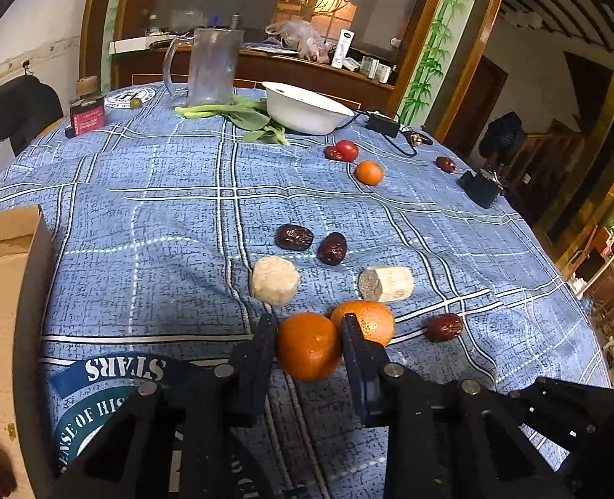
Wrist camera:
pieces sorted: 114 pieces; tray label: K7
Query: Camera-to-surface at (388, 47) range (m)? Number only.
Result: 0.805
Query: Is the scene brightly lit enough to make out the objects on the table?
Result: Yes, it is well lit
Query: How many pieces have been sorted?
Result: 114 pieces
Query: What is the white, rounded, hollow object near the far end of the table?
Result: A bowl
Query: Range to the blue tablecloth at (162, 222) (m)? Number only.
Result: 0.158
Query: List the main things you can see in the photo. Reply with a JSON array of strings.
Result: ["blue tablecloth", "small orange fruits", "dark red dried fruits", "pale chunks", "white bowl", "green leafy vegetable", "clear jug", "cardboard box", "black gripper"]
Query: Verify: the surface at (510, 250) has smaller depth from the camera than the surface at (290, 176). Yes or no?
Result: No.
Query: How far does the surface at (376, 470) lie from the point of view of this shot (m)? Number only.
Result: 0.093
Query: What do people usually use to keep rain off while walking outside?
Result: An umbrella
